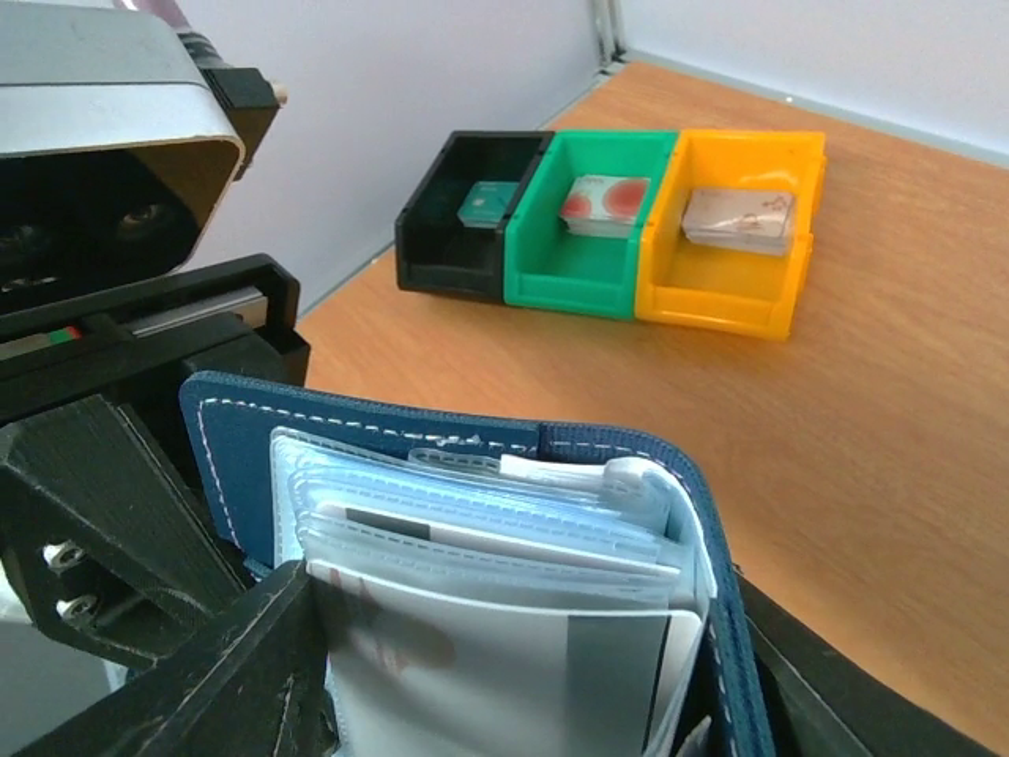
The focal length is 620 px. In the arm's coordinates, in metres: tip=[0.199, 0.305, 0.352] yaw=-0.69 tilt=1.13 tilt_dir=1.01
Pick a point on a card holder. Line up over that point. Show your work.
Card holder: pixel (232, 413)
Spot straight below the gripper: (504, 593)
Error right in the picture ≈ -0.035 m
Error up in the picture ≈ 0.020 m
Picture right, in the arm's axes = (cos(yaw), sin(yaw)) = (cos(-0.69), sin(-0.69)) = (0.771, -0.637)
Picture up, in the arm's axes = (-sin(yaw), cos(yaw)) = (0.637, 0.771)
Move = error right × picture right + error up × picture up = -0.035 × (0.771, -0.637) + 0.020 × (0.637, 0.771) = (-0.014, 0.038) m
New position = tip + move = (0.199, 0.305) + (-0.014, 0.038) = (0.185, 0.343) m
Distance to move = √((-0.014)² + 0.038²) = 0.040 m
Lined up before moving (within 0.02 m)? 0.040 ≥ 0.02, so no
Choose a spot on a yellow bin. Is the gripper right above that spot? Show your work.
Yellow bin: pixel (722, 300)
Spot straight below the gripper: (504, 593)
Error right in the picture ≈ 0.095 m
Error up in the picture ≈ 0.306 m
Picture right, in the arm's axes = (cos(yaw), sin(yaw)) = (cos(-0.69), sin(-0.69)) = (0.771, -0.637)
Picture up, in the arm's axes = (-sin(yaw), cos(yaw)) = (0.637, 0.771)
Move = error right × picture right + error up × picture up = 0.095 × (0.771, -0.637) + 0.306 × (0.637, 0.771) = (0.268, 0.175) m
New position = tip + move = (0.199, 0.305) + (0.268, 0.175) = (0.467, 0.480) m
Distance to move = √(0.268² + 0.175²) = 0.320 m
Lined up (within 0.02 m)? 0.320 ≥ 0.02, so no
